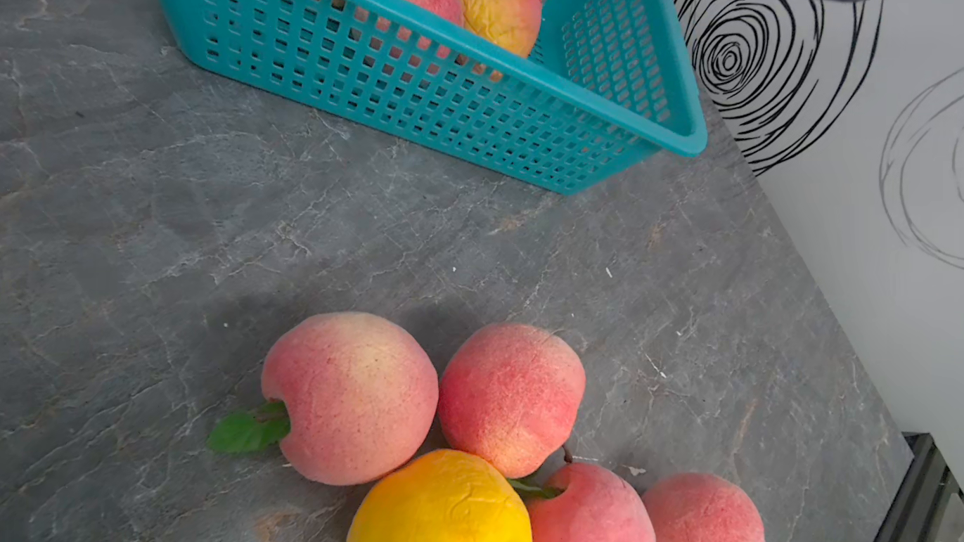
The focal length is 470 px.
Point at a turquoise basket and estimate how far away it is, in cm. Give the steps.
Position in the image: (557, 117)
Opposite edges: (185, 53), (686, 53)
Apparent span = 686 - 185 = 501 px
Real span ≈ 33.0 cm
Depth = focal length * real span / apparent span = 470 * 33.0 / 501 = 31.0 cm
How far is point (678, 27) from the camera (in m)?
0.368
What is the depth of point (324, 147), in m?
0.297
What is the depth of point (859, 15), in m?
0.530
